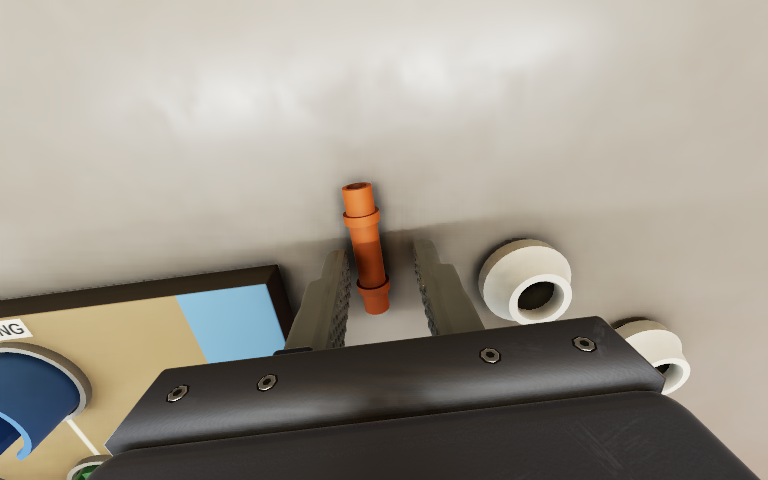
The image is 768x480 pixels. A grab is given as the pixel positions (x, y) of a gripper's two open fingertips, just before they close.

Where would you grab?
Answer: [[335, 251], [400, 242]]

